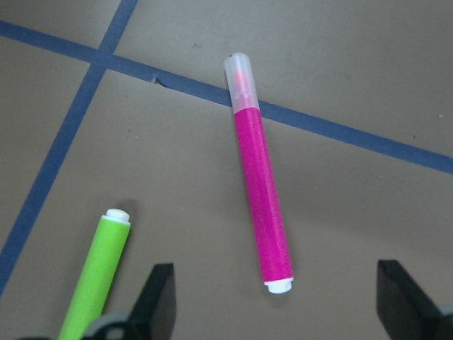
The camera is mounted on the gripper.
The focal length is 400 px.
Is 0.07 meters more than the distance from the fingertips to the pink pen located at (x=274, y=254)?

yes

